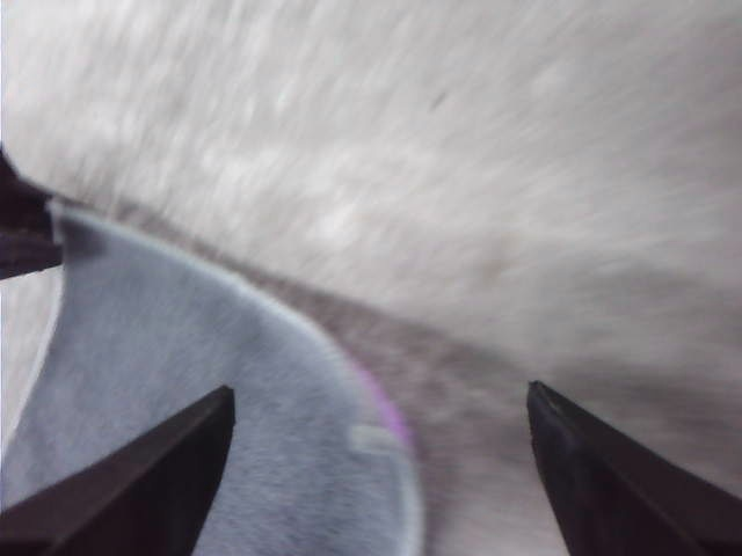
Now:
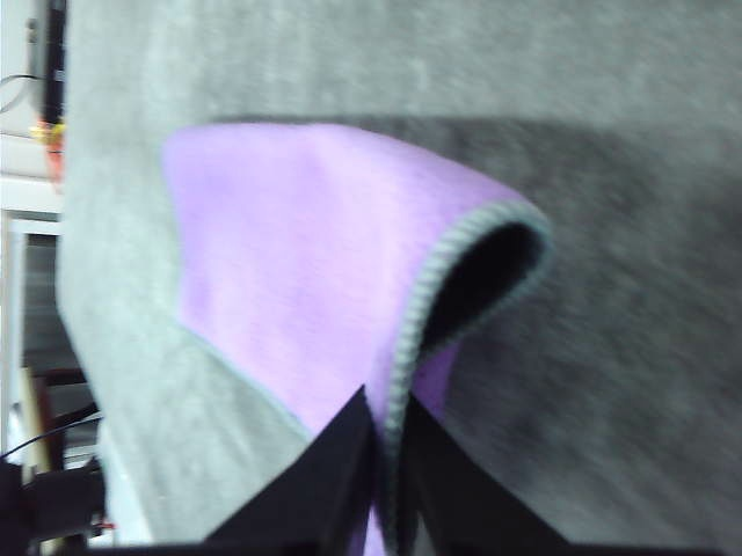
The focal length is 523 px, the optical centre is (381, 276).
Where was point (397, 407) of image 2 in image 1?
moved
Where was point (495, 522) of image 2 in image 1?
on the gripper
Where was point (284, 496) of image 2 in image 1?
on the gripper
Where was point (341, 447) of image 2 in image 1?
on the gripper
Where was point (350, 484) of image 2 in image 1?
on the gripper
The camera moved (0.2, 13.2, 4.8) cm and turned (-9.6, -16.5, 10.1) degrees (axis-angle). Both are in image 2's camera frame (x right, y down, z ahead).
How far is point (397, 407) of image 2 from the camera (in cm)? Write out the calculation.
In image 1: it moved, so can't triangulate
Depth by eye ≈ 9.8 cm
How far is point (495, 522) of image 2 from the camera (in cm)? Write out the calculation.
In image 1: it moves with the camera, so can't triangulate
Depth by eye ≈ 7.0 cm
